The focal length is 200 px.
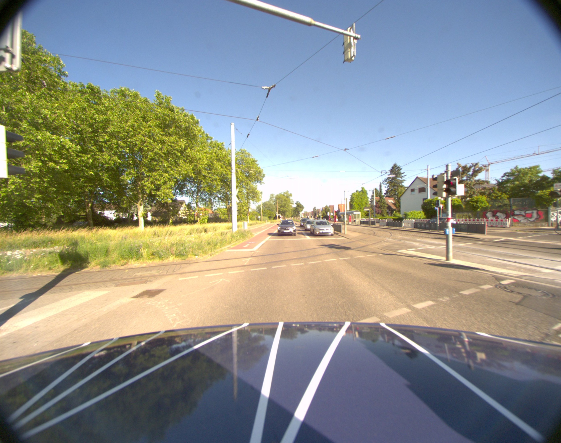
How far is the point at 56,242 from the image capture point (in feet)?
43.4

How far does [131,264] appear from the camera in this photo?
297 inches

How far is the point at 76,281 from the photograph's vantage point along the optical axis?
5915 millimetres

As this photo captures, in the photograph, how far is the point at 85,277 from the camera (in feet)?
20.9

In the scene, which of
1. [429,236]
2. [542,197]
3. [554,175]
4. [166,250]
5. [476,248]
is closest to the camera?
[166,250]

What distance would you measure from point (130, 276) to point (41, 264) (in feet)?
12.7

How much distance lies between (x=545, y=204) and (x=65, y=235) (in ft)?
156

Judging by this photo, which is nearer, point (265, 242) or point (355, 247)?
point (355, 247)

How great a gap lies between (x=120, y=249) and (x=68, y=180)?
47.9 feet

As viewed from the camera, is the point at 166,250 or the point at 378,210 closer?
the point at 166,250

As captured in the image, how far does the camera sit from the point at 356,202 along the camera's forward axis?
7336 cm

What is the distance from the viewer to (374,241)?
1334 cm

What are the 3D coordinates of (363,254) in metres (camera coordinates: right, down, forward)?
(3.67, 1.40, 8.88)

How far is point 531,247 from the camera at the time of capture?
1000cm

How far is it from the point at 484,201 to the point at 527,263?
27800 mm

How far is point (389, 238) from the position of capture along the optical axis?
49.1 feet

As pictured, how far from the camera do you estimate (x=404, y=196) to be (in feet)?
174

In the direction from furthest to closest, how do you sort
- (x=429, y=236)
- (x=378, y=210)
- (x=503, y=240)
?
(x=378, y=210), (x=429, y=236), (x=503, y=240)

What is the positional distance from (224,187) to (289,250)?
3441 cm

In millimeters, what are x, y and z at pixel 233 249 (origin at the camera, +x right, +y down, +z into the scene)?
(-2801, 1533, 11568)

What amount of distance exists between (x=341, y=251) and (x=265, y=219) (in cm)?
6525

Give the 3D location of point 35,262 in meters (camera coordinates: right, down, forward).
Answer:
(-8.81, 1.40, 7.05)

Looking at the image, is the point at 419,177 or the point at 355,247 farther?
the point at 419,177
